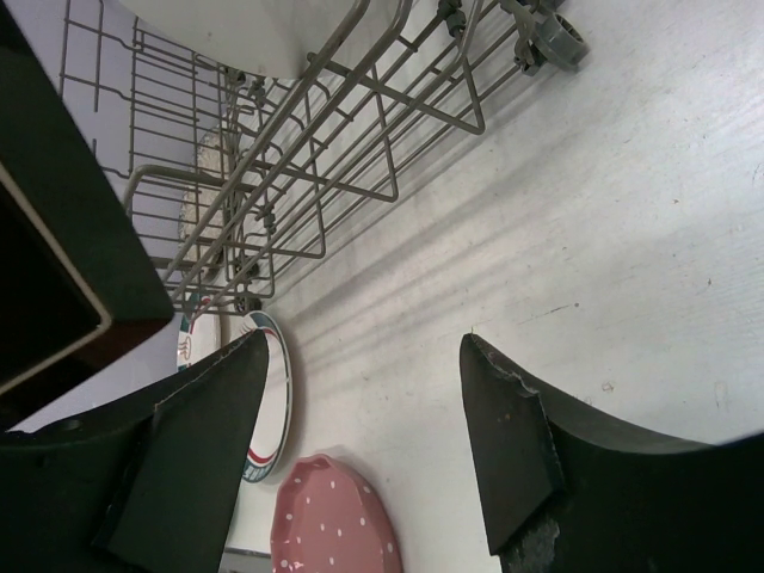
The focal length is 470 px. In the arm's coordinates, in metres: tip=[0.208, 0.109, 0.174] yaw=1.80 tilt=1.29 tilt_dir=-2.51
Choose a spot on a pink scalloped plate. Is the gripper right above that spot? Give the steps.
Pink scalloped plate: pixel (332, 528)
Going straight down, the gripper lands at: (618, 363)
Gap right in the picture ≈ -0.267 m
Gap up in the picture ≈ -0.139 m
Picture right, in the arm's axes = (cos(yaw), sin(yaw)) = (cos(1.80), sin(1.80)) = (-0.227, 0.974)
Picture up, in the arm's axes = (-sin(yaw), cos(yaw)) = (-0.974, -0.227)
Move = gap right · picture right + gap up · picture up = -0.267 · (-0.227, 0.974) + (-0.139) · (-0.974, -0.227) = (0.196, -0.229) m
Target = tip + move = (0.208, 0.109) + (0.196, -0.229) = (0.404, -0.120) m
Distance to move = √(0.196² + (-0.229)²) = 0.301 m
Lined up (within 0.02 m)? 0.301 ≥ 0.02, so no
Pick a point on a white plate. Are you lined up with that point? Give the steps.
White plate: pixel (258, 36)
Going straight down, the gripper lands at: (618, 363)
Gap right in the picture ≈ -0.044 m
Gap up in the picture ≈ 0.131 m
Picture right, in the arm's axes = (cos(yaw), sin(yaw)) = (cos(1.80), sin(1.80)) = (-0.227, 0.974)
Picture up, in the arm's axes = (-sin(yaw), cos(yaw)) = (-0.974, -0.227)
Move = gap right · picture right + gap up · picture up = -0.044 · (-0.227, 0.974) + 0.131 · (-0.974, -0.227) = (-0.118, -0.073) m
Target = tip + move = (0.208, 0.109) + (-0.118, -0.073) = (0.090, 0.036) m
Distance to move = √((-0.118)² + (-0.073)²) = 0.139 m
Lined up (within 0.02 m)? 0.139 ≥ 0.02, so no
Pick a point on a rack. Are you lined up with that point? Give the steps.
Rack: pixel (288, 158)
Going straight down, the gripper lands at: (618, 363)
Gap right in the picture ≈ -0.117 m
Gap up in the picture ≈ 0.121 m
Picture right, in the arm's axes = (cos(yaw), sin(yaw)) = (cos(1.80), sin(1.80)) = (-0.227, 0.974)
Picture up, in the arm's axes = (-sin(yaw), cos(yaw)) = (-0.974, -0.227)
Move = gap right · picture right + gap up · picture up = -0.117 · (-0.227, 0.974) + 0.121 · (-0.974, -0.227) = (-0.091, -0.141) m
Target = tip + move = (0.208, 0.109) + (-0.091, -0.141) = (0.117, -0.032) m
Distance to move = √((-0.091)² + (-0.141)²) = 0.168 m
Lined up (within 0.02 m)? 0.168 ≥ 0.02, so no
